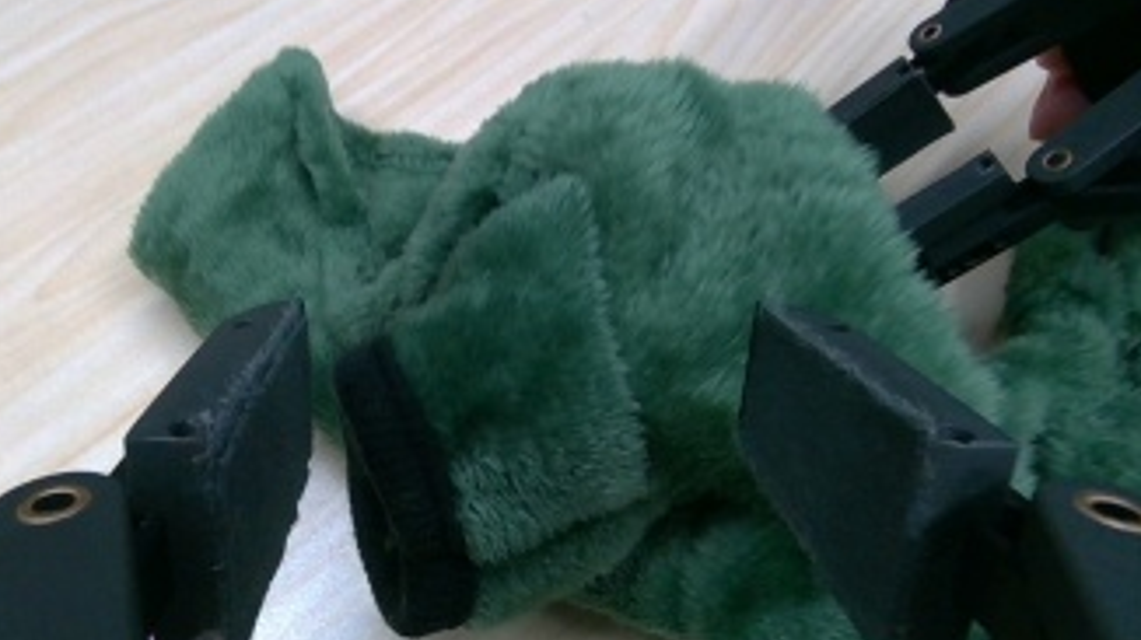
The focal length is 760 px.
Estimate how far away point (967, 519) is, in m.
0.069
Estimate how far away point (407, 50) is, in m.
0.264
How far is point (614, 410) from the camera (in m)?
0.115
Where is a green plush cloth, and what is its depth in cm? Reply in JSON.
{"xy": [547, 260], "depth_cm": 11.3}
